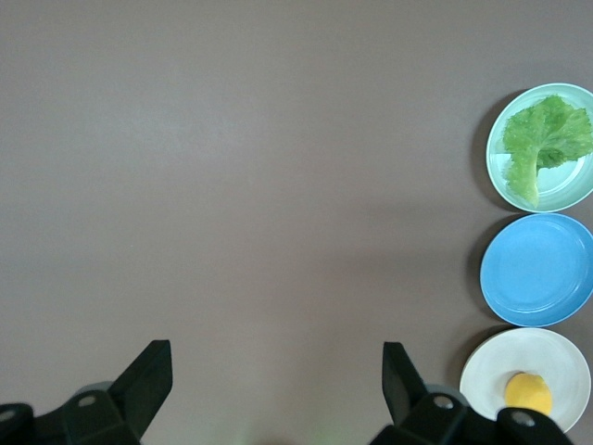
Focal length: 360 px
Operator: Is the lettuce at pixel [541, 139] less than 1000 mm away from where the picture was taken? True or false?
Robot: true
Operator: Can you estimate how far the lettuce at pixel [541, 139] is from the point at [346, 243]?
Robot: 344 mm
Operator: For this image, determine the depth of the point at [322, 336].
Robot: 638 mm
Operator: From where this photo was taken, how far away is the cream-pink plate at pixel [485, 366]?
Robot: 634 mm
